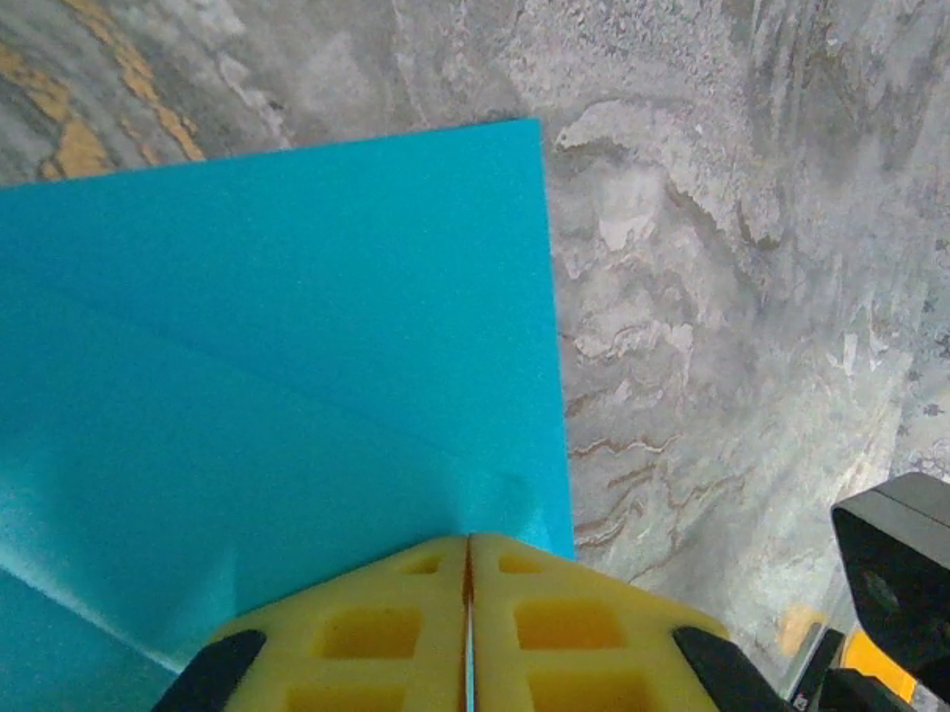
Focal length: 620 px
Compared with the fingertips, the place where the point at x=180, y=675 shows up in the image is lower.
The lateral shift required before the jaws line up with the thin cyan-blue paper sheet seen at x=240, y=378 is 0.02 m left.
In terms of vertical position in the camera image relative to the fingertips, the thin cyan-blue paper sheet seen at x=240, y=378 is further up.
